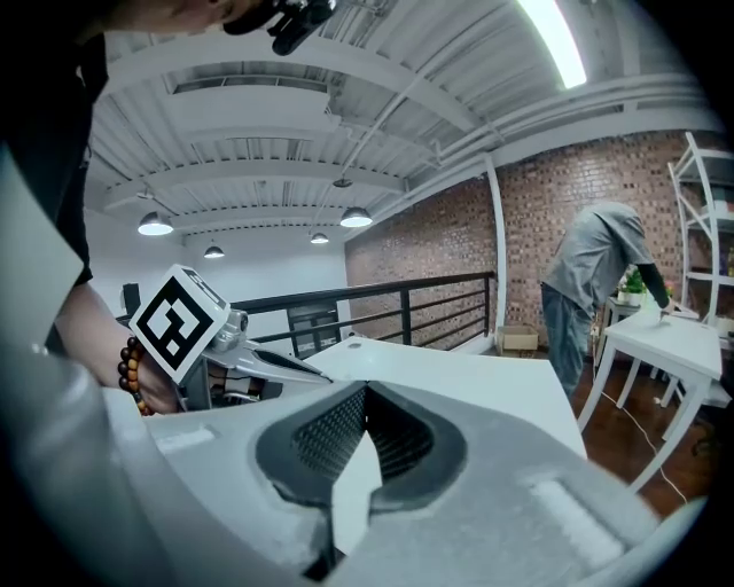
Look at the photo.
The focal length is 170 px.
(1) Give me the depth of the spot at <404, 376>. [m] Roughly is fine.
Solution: 0.5
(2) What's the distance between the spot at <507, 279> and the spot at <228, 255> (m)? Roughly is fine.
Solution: 6.7
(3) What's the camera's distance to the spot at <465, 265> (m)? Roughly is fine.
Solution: 2.4
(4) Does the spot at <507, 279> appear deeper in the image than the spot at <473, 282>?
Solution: no
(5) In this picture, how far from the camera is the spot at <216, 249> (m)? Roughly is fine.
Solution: 3.3
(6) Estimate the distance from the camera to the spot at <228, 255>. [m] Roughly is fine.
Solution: 4.4
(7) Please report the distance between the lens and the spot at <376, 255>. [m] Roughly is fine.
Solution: 4.6
